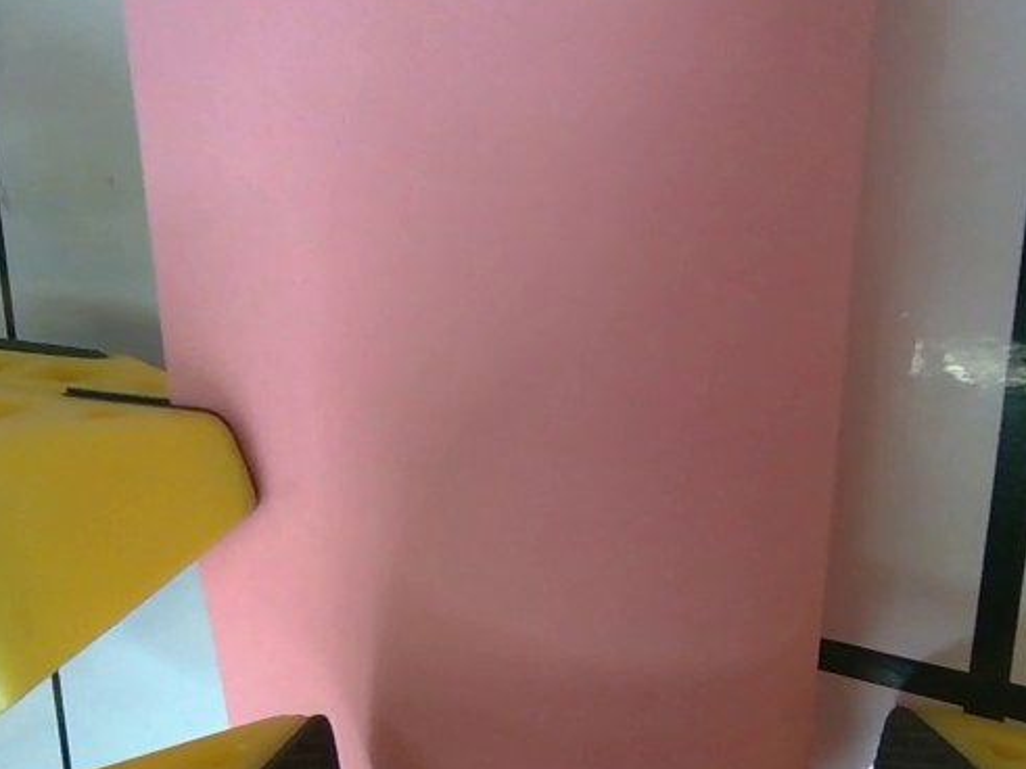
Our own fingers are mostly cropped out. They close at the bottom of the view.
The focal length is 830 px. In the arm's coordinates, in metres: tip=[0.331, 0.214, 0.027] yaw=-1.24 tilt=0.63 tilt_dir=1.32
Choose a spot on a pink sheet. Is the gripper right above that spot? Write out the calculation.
Pink sheet: at (502, 205)
Going straight down, the gripper lands at: (617, 748)
Offset right in the picture ~ -0.010 m
Offset up in the picture ~ 0.060 m
Picture right, in the arm's axes = (cos(yaw), sin(yaw)) = (cos(-1.24), sin(-1.24)) = (0.325, -0.946)
Picture up, in the arm's axes = (-sin(yaw), cos(yaw)) = (0.946, 0.325)
Move = offset right * picture right + offset up * picture up = -0.010 * (0.325, -0.946) + 0.060 * (0.946, 0.325) = (0.054, 0.029) m
Goal = tip + move = (0.331, 0.214) + (0.054, 0.029) = (0.385, 0.243) m
Distance to move = sqrt(0.054**2 + 0.029**2) = 0.061 m
Lined up (within 0.02 m)? 0.061 >= 0.02, so no
